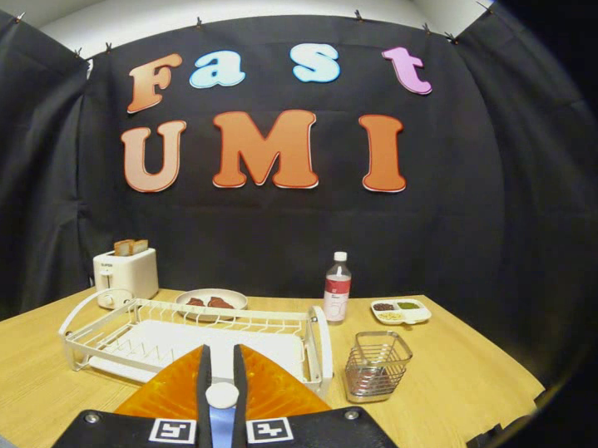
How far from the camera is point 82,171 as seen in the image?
836 mm

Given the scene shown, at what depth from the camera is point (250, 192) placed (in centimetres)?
86.6

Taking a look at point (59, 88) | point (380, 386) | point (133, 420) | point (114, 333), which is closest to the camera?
point (133, 420)

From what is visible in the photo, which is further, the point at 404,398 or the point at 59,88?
the point at 59,88

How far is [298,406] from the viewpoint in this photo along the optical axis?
0.079 metres

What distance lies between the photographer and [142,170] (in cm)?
87.3

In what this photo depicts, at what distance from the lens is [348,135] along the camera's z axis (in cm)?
85.5

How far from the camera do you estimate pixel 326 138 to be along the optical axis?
856mm

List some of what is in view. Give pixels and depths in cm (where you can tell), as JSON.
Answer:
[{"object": "white wire dish rack", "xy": [187, 332]}, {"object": "white toaster", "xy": [126, 274], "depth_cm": 54.4}, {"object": "small divided tray", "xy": [400, 309], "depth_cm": 63.9}, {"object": "orange ribbed plate", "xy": [170, 399], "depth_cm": 7.3}, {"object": "small wire basket", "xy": [376, 364]}, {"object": "pale wooden desk", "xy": [12, 375], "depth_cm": 16.8}]

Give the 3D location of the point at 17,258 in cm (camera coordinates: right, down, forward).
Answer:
(-97.0, 13.2, 56.3)

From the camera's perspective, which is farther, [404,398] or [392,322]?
[392,322]

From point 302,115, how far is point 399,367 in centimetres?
84.4

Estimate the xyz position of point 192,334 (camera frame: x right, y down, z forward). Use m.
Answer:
(-0.203, 0.260, 0.479)

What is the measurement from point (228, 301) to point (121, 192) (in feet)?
2.122

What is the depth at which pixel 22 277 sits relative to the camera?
58.0 cm

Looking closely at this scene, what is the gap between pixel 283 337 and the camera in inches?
20.05

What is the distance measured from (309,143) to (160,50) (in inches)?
33.46

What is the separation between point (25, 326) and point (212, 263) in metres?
0.633
